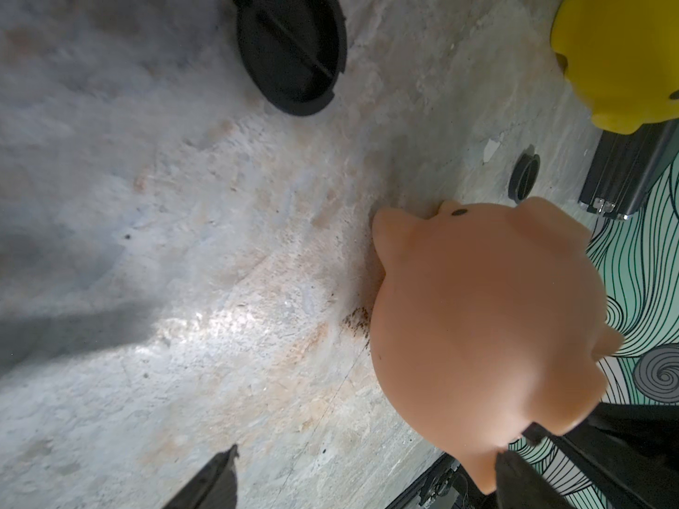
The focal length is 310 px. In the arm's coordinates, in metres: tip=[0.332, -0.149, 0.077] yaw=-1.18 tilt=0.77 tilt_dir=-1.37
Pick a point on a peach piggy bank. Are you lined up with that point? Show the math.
Peach piggy bank: at (490, 333)
Where the gripper would land if lowered vertically: (256, 341)
Offset right in the picture ≈ 0.061 m
Offset up in the picture ≈ 0.014 m
Picture right, in the arm's axes = (cos(yaw), sin(yaw)) = (cos(-1.18), sin(-1.18)) = (0.381, -0.925)
Picture up, in the arm's axes = (-sin(yaw), cos(yaw)) = (0.925, 0.381)
Move = offset right × picture right + offset up × picture up = 0.061 × (0.381, -0.925) + 0.014 × (0.925, 0.381) = (0.036, -0.051) m
New position = tip + move = (0.332, -0.149) + (0.036, -0.051) = (0.368, -0.200) m
Length of the move = √(0.036² + (-0.051)²) = 0.062 m
Lined up (within 0.02 m)? 0.062 ≥ 0.02, so no
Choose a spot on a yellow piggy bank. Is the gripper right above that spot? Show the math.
Yellow piggy bank: at (658, 59)
Where the gripper would land if lowered vertically: (256, 341)
Offset right in the picture ≈ 0.220 m
Offset up in the picture ≈ 0.093 m
Picture right, in the arm's axes = (cos(yaw), sin(yaw)) = (cos(-1.18), sin(-1.18)) = (0.381, -0.925)
Picture up, in the arm's axes = (-sin(yaw), cos(yaw)) = (0.925, 0.381)
Move = offset right × picture right + offset up × picture up = 0.220 × (0.381, -0.925) + 0.093 × (0.925, 0.381) = (0.170, -0.168) m
New position = tip + move = (0.332, -0.149) + (0.170, -0.168) = (0.502, -0.317) m
Length of the move = √(0.170² + (-0.168)²) = 0.239 m
Lined up (within 0.02 m)? 0.239 ≥ 0.02, so no
